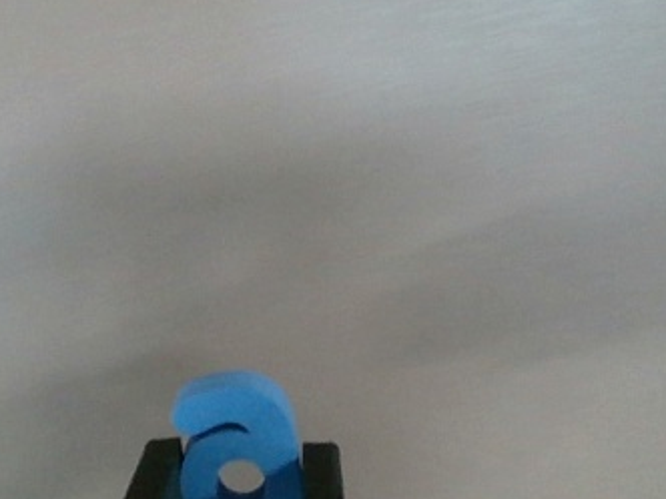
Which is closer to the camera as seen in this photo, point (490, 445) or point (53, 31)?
point (53, 31)

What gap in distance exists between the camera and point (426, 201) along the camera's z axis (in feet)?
0.687

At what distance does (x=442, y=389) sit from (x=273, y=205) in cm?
7.0

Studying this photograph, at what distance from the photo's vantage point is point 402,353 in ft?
0.716

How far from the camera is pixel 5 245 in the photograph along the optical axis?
0.213m

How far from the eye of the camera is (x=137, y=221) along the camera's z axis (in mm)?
211

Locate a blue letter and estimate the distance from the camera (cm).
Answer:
(237, 453), 14.7 cm

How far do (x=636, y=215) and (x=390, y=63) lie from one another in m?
0.077

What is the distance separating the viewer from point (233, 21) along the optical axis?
0.655 feet

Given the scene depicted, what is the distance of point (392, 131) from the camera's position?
0.674 feet

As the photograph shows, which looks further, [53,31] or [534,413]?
[534,413]

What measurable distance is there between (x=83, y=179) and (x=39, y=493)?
0.311 feet

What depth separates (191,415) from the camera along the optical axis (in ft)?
0.481

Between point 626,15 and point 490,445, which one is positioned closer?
point 626,15

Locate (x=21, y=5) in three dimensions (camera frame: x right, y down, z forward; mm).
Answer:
(-83, -65, 199)

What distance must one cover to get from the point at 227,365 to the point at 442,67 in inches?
3.96

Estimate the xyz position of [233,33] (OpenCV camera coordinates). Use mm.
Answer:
(-26, -57, 200)

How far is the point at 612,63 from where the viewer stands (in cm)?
20.2
